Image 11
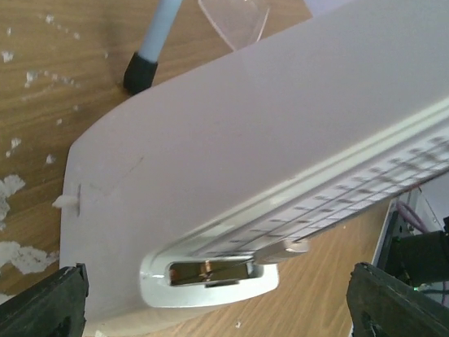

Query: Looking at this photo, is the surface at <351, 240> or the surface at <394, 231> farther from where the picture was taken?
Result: the surface at <394, 231>
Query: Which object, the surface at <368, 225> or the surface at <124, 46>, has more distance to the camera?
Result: the surface at <368, 225>
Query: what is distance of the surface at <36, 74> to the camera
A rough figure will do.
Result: approx. 7 inches
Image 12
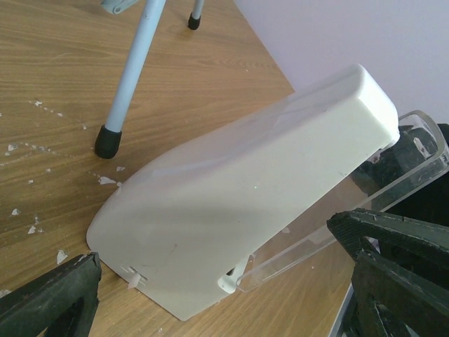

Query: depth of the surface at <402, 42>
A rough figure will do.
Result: approx. 21 inches
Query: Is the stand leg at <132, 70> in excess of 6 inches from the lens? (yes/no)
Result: yes
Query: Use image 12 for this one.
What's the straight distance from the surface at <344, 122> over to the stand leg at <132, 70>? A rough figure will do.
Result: approx. 7 inches
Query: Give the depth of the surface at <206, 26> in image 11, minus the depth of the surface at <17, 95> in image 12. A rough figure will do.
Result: 4 inches
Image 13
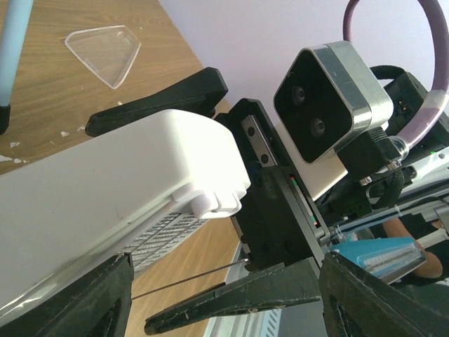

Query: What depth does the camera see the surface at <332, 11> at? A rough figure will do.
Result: approx. 23 inches
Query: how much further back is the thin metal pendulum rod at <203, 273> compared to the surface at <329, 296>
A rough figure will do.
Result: approx. 10 inches
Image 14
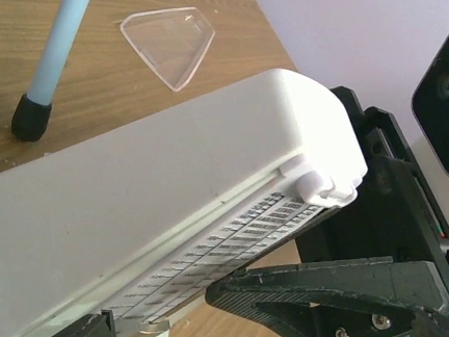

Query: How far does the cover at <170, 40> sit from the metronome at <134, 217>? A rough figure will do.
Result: approx. 14 inches
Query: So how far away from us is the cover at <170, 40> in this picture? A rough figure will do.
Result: approx. 18 inches
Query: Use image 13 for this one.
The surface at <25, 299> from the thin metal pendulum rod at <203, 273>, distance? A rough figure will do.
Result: approx. 11 inches
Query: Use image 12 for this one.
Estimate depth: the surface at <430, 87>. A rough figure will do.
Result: approx. 21 inches
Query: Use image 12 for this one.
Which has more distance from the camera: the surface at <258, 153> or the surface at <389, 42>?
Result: the surface at <389, 42>
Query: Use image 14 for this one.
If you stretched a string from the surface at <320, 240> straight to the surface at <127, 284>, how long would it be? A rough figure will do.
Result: approx. 4 inches
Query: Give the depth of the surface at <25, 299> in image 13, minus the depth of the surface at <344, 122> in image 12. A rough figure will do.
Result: -1 inch
